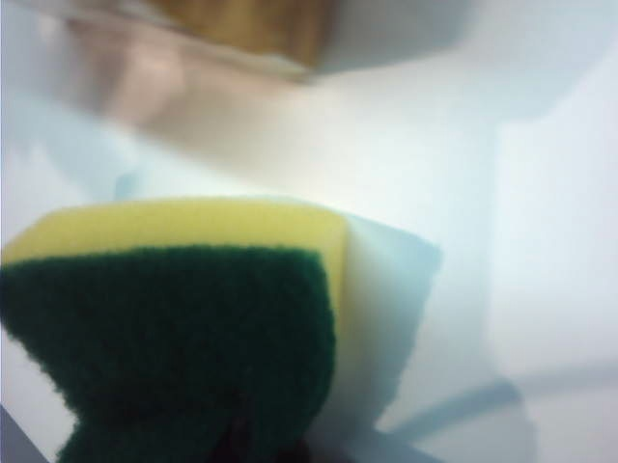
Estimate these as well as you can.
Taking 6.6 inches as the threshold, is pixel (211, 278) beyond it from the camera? Nope.
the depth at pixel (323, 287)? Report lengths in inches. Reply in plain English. Approximately 3.5 inches.
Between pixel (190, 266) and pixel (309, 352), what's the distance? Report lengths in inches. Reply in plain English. approx 1.2 inches
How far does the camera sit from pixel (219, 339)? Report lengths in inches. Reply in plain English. 3.7 inches or so.
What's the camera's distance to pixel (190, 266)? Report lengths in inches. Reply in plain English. The camera is 3.7 inches from pixel (190, 266).
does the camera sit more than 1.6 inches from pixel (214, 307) Yep.
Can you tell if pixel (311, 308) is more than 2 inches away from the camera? Yep.
